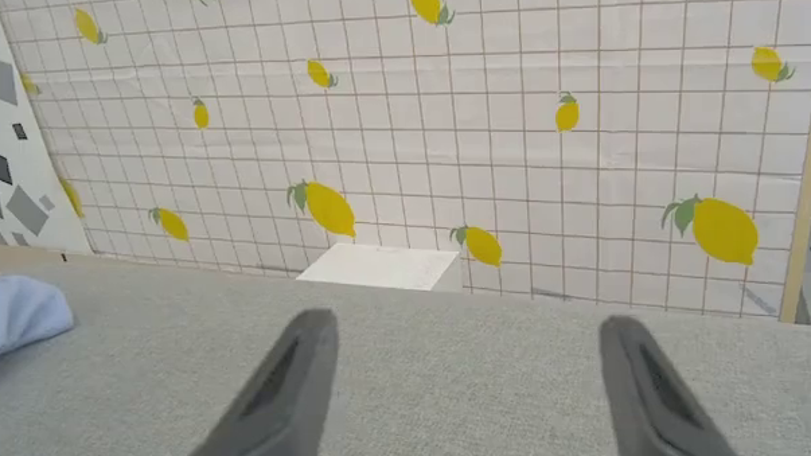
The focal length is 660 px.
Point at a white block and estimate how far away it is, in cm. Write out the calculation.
Pixel: (358, 264)
Endpoints: (315, 261), (460, 273)
Size in the image = √((460 − 315)² + (273 − 261)²) = 145 px
Actual size ≈ 23.5 cm
Depth = focal length × actual size ÷ size in the image = 660 × 23.5 ÷ 145 = 107.0 cm
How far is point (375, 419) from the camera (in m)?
0.334
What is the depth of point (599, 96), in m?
0.839
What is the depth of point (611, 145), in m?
0.864
